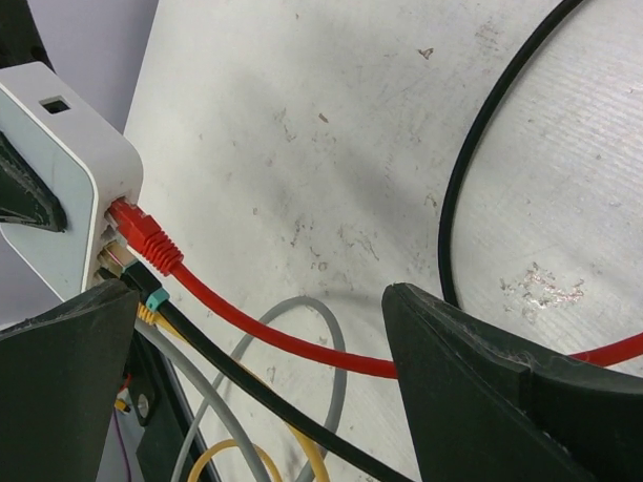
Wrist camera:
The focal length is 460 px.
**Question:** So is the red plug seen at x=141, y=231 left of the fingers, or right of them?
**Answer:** I'm going with left.

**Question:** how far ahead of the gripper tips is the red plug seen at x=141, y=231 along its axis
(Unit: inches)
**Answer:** Around 1.2 in forward.

